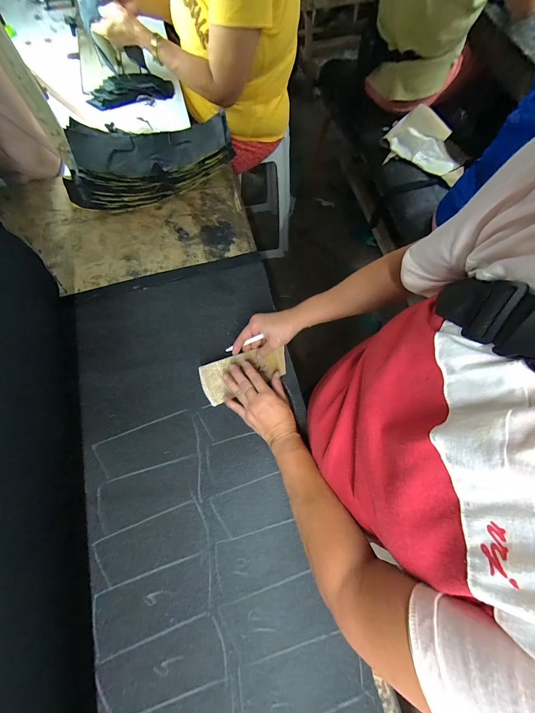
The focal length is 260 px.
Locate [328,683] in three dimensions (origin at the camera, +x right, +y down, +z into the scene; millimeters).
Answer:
(82, 447, 343)

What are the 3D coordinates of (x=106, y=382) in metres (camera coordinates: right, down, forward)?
(-0.302, 0.049, 0.474)

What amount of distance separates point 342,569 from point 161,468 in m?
0.309

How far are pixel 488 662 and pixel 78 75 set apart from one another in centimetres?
145.4

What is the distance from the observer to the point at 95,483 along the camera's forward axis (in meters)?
0.416

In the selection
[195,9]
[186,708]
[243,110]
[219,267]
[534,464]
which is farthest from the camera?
[243,110]

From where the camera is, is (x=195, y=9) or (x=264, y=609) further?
(x=195, y=9)

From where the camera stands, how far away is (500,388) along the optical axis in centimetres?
15.8

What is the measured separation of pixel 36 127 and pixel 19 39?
692mm

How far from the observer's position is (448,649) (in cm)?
15.5

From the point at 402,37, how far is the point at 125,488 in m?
1.605

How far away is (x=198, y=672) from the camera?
0.342 meters

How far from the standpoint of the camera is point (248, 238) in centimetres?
59.5

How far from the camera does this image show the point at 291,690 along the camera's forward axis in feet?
1.112

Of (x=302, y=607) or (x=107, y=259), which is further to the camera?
(x=107, y=259)

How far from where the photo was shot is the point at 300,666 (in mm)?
348

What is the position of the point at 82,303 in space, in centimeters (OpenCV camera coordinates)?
(-37.9, -10.7, 52.3)

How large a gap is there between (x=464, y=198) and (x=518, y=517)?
911mm

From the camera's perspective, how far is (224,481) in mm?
424

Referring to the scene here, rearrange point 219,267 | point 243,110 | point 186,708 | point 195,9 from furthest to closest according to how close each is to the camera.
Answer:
point 243,110 → point 195,9 → point 219,267 → point 186,708

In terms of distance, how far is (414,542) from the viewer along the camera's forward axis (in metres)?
0.189

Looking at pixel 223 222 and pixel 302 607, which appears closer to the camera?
pixel 302 607

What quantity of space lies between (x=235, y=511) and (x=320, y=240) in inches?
60.48
